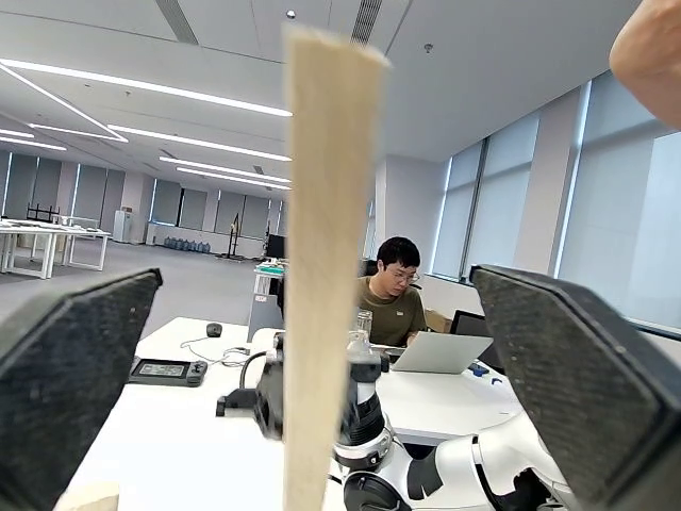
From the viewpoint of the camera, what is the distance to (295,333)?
0.095m

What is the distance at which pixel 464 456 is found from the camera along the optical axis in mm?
390

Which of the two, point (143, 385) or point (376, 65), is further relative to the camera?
point (143, 385)

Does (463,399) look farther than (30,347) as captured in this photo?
Yes

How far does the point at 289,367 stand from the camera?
0.100 metres

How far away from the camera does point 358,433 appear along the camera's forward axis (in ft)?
1.266

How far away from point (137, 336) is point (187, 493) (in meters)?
0.560

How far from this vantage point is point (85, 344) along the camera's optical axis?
72 millimetres

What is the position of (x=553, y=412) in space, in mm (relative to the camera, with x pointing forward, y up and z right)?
(74, -34, 51)

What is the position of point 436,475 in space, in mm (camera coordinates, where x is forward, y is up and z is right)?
(409, -267, 132)

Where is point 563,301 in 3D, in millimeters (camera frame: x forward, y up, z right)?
(68, -8, 48)

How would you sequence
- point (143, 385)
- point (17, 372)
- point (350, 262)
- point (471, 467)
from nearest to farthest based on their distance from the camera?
1. point (17, 372)
2. point (350, 262)
3. point (471, 467)
4. point (143, 385)

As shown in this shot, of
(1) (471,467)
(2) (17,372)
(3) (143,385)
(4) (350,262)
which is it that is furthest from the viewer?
(3) (143,385)

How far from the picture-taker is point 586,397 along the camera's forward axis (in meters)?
0.067

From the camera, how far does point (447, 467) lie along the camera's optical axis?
1.319 feet

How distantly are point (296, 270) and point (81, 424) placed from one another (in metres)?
0.061

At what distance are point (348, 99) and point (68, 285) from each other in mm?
77

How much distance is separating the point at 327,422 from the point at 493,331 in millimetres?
61

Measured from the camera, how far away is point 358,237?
0.284 ft

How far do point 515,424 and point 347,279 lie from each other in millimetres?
375

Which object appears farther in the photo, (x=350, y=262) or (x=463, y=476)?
(x=463, y=476)

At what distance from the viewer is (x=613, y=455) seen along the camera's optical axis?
2.57 inches

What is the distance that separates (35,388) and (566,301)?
0.109m
